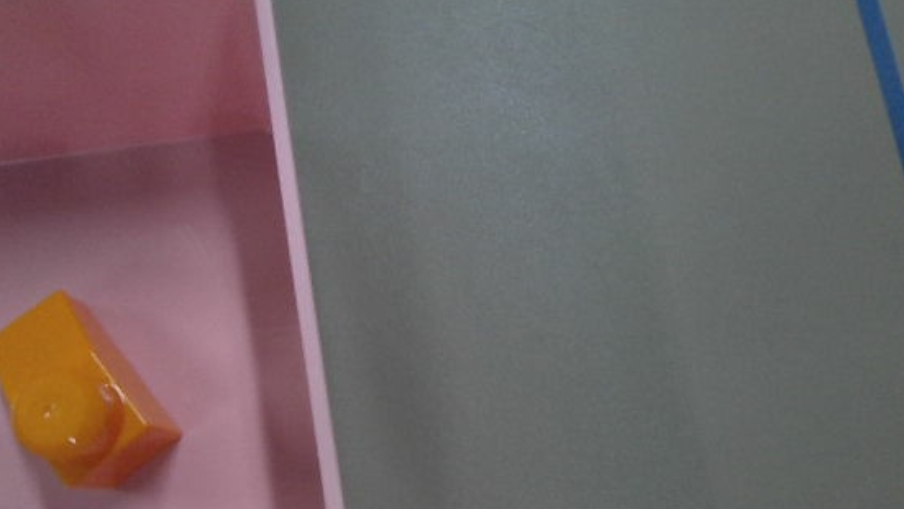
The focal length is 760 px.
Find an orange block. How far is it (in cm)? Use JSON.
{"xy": [87, 414], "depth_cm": 21.9}
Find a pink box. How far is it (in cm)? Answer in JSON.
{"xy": [105, 160], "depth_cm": 29.2}
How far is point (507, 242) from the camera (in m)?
0.30
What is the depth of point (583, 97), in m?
0.31
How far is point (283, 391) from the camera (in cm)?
28.1
